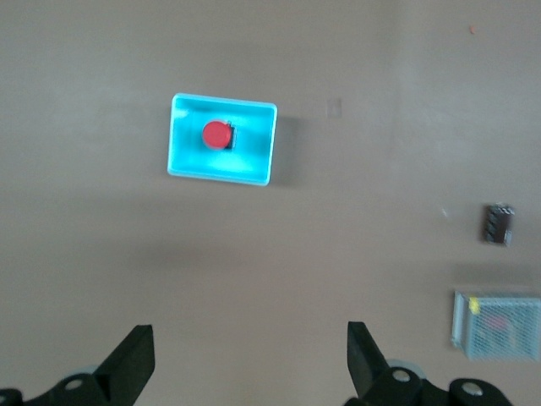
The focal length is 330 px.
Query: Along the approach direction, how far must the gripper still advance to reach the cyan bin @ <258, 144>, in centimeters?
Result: About 36.4 cm
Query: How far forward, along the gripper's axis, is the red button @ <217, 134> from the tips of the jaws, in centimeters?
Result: About 28.3 cm
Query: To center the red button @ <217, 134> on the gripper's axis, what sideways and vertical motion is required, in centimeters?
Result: Left: 6.4 cm / up: 13.3 cm
